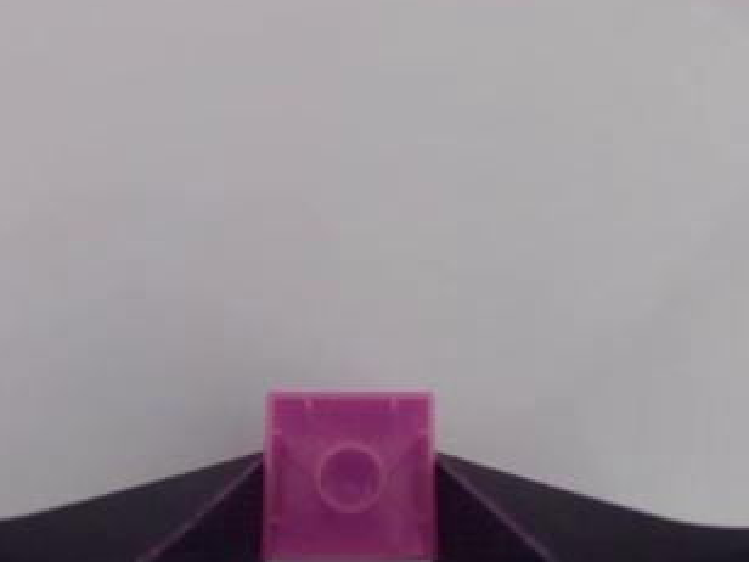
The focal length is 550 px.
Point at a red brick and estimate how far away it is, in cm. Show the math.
Position in the image: (353, 458)
Endpoints: (350, 392), (350, 560)
Apparent size = 560 - 392 = 168 px
True size ≈ 3.1 cm
Distance from the camera = focal length × true size / apparent size = 550 × 3.1 / 168 = 10.1 cm
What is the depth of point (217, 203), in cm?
15.2
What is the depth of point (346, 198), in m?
0.15
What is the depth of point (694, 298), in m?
0.14
